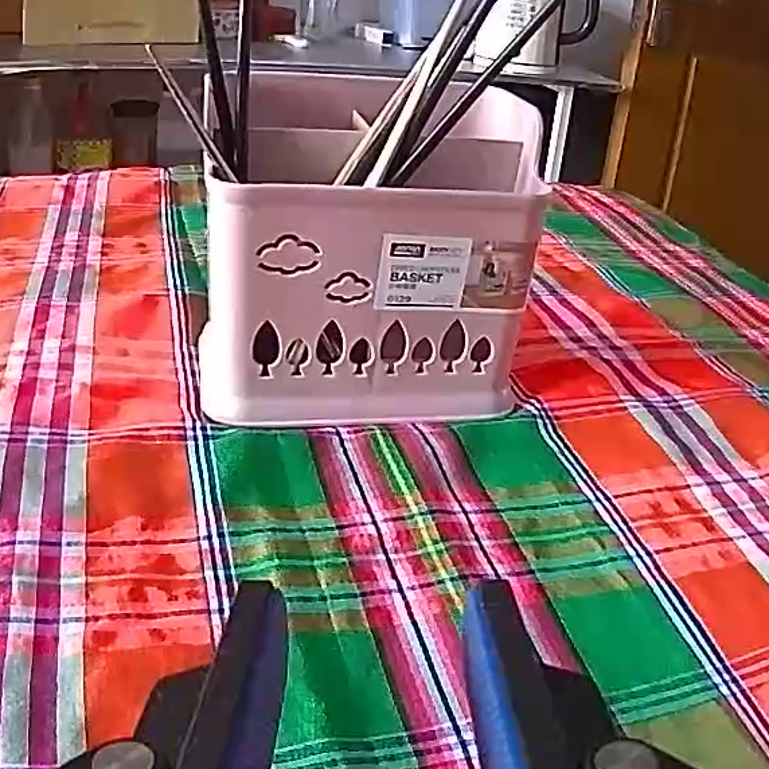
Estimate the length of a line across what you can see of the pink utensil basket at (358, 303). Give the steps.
Physical size ≈ 14.0 cm
Opposite edges: (207, 245), (533, 266)
Size in the image = √((533 − 207)² + (266 − 245)²) = 327 px
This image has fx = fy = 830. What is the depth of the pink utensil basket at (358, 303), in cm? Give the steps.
Distance from the camera = focal length × physical size / size in the image = 830 × 14.0 / 327 = 35.5 cm
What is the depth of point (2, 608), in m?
0.248
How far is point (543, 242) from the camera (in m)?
0.621
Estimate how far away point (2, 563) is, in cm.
26.5
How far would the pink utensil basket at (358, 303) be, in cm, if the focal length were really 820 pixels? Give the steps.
Distance from the camera = focal length × physical size / size in the image = 820 × 14.0 / 327 = 35.1 cm
